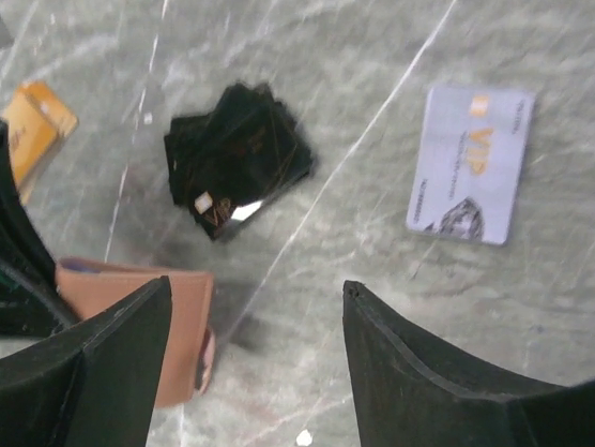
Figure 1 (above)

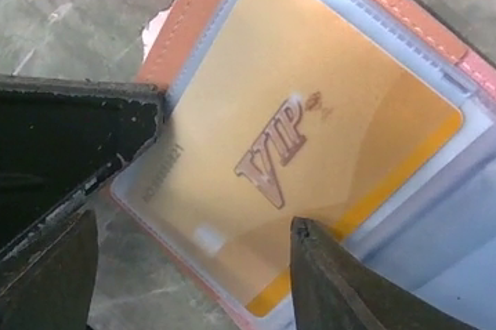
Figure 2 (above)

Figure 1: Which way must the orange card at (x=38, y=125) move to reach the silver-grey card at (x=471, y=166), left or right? Right.
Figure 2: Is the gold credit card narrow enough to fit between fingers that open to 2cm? No.
